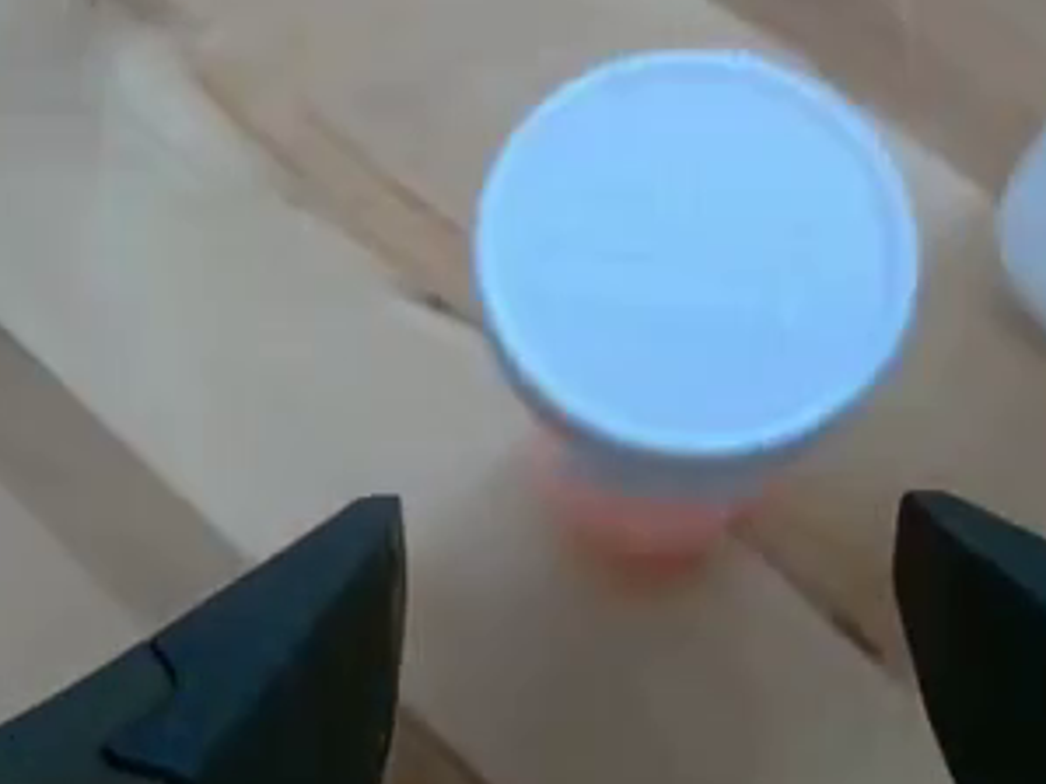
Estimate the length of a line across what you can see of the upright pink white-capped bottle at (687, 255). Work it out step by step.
Actual size: about 2.6 cm
Endpoints: (547, 94), (832, 422)
Size in pixels = sqrt((832 - 547)^2 + (422 - 94)^2) = 435 px
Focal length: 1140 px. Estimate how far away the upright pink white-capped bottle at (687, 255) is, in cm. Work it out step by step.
Distance = focal length * actual size / size in pixels = 1140 * 2.6 / 435 = 6.8 cm
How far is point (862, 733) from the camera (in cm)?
11.9
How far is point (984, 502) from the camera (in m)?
0.13
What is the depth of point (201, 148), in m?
0.14
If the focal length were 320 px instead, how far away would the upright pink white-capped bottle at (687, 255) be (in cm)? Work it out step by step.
Distance = focal length * actual size / size in pixels = 320 * 2.6 / 435 = 1.9 cm
